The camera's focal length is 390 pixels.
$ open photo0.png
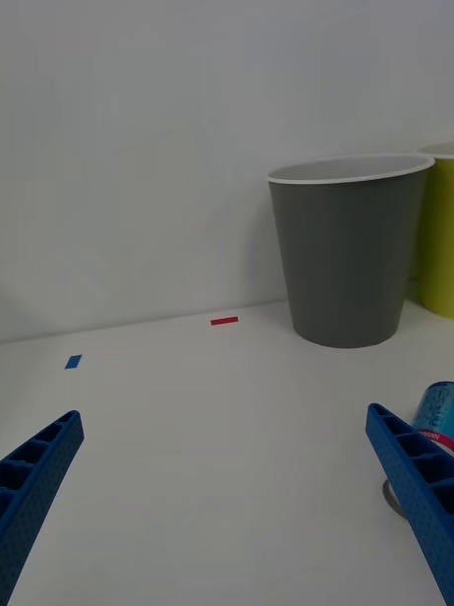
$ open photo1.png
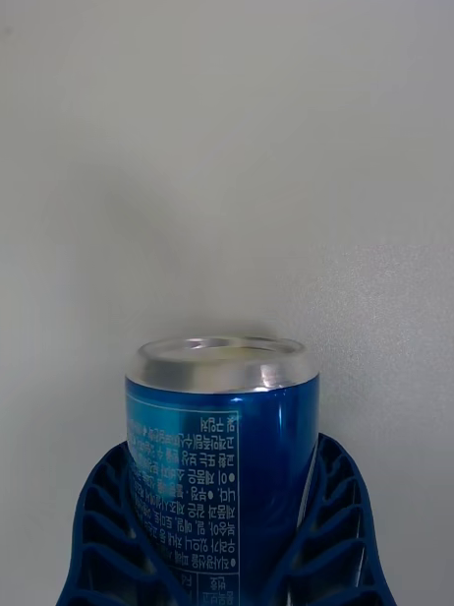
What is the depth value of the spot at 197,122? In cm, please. ~14.8 centimetres
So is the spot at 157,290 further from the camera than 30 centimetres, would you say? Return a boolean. false
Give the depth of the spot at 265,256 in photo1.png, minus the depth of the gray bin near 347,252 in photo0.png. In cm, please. -31.8 centimetres
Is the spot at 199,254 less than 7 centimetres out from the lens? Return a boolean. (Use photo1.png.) false
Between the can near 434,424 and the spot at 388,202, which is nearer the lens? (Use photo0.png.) the can near 434,424
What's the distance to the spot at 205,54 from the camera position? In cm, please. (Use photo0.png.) ~52.7 centimetres
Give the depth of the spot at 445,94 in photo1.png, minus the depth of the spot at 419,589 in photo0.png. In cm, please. -11.5 centimetres
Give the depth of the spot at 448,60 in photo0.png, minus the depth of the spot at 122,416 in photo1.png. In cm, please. 40.7 centimetres
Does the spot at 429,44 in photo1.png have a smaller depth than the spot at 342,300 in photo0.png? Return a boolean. true
